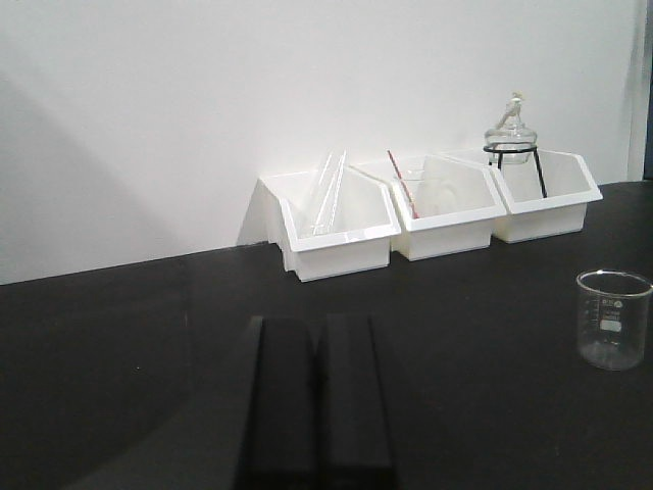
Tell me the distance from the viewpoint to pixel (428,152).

91.5 cm.

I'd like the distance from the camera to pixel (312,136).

84.7 cm.

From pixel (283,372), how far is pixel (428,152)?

86.1 cm.

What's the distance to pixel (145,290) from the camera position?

70.2 cm.

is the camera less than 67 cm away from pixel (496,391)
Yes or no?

Yes.

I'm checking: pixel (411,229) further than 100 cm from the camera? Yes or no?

No.

